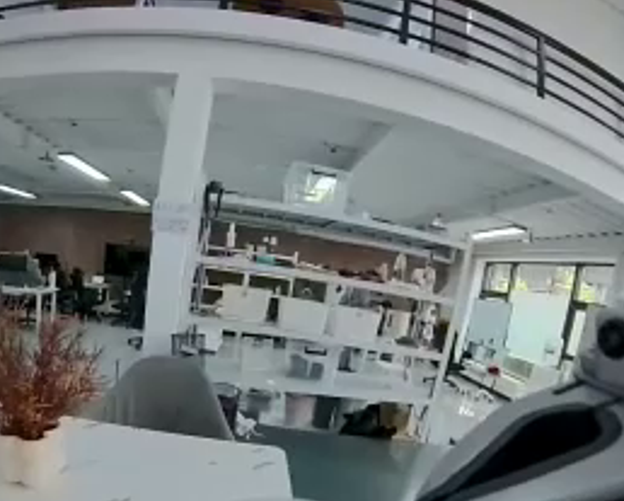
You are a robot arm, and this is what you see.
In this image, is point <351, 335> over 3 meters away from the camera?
No

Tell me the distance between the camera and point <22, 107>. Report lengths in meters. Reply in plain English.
The distance between the camera and point <22, 107> comes out to 3.12 meters.

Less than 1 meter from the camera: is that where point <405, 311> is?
No

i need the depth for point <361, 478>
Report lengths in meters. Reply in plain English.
The distance between the lens and point <361, 478> is 1.94 meters.

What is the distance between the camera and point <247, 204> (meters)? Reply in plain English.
In camera coordinates, point <247, 204> has a depth of 2.48 meters.

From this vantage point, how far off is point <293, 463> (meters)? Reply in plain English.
Point <293, 463> lies at roughly 1.97 meters from the camera.

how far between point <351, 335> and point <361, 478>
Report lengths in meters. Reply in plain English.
Between point <351, 335> and point <361, 478>, the distance is 0.98 meters.

